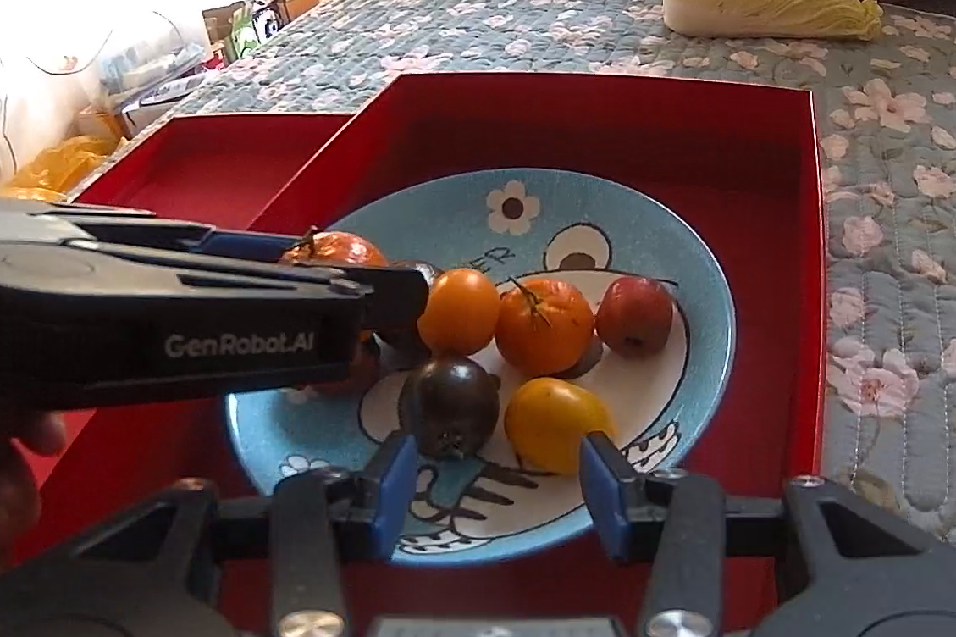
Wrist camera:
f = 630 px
<question>Identify the one closer to the camera: the blue cartoon plate seen at (578, 229) or the red fruit seen at (635, 317).</question>
<answer>red fruit</answer>
<question>Is the breadth of the red fruit seen at (635, 317) smaller than 1 centimeter? Write 1 for yes and 0 for no.</question>
<answer>0</answer>
<question>What is the Euclidean distance between the blue cartoon plate seen at (578, 229) and the red fruit seen at (635, 317), in cm? Number only.</question>
<answer>7.6</answer>
